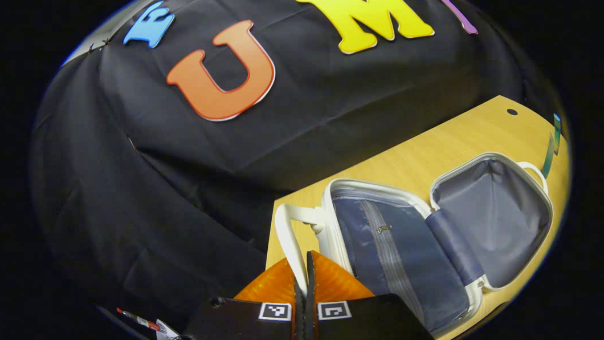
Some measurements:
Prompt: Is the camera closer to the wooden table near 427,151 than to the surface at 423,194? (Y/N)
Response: N

